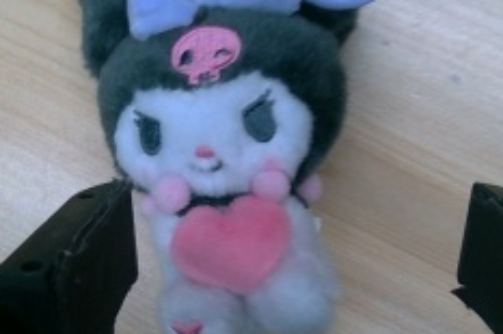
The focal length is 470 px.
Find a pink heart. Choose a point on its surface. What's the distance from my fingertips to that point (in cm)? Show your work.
Where the fingertips would meet: pixel (295, 221), depth ~ 11.2 cm
Pink heart: pixel (232, 240), depth ~ 11.9 cm
Forward = object depth - fingertip depth = 11.9 - 11.2 = 0.7 cm
Right of the fingertips ~ -1.5 cm
Down from the fingertips ~ 0.5 cm
Straight-line distance = sqrt(forward**2 + right**2 + down**2) = sqrt(0.7**2 + (-1.5)**2 + 0.5**2) = 1.7 cm
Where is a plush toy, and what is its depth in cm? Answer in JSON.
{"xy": [212, 57], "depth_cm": 12.4}
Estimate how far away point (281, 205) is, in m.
0.128
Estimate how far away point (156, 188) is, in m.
0.127
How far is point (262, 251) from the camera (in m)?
0.121
